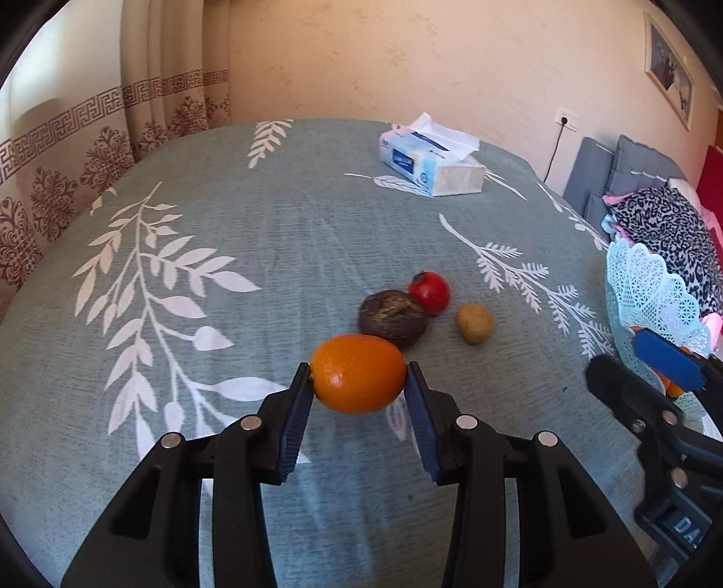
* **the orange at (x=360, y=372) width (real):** 4 cm
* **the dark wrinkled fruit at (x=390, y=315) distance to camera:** 16 cm
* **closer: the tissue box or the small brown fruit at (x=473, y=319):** The small brown fruit
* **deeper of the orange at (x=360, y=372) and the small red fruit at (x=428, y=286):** The small red fruit
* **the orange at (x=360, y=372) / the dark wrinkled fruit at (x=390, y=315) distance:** 6 cm
